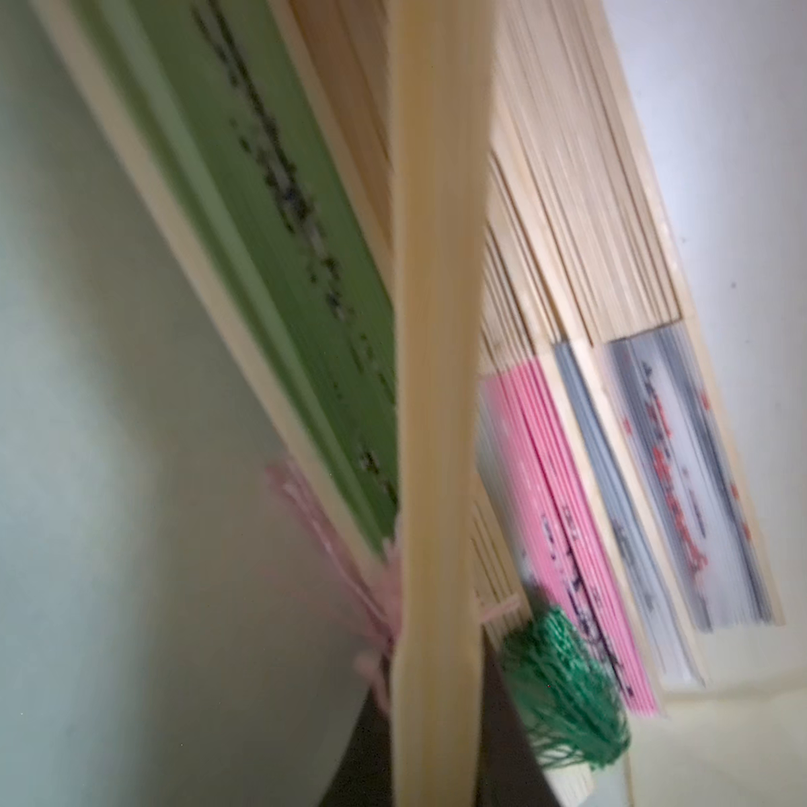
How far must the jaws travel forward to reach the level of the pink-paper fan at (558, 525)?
Roughly 41 millimeters.

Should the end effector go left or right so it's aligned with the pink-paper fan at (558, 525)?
Pretty sure it's right.

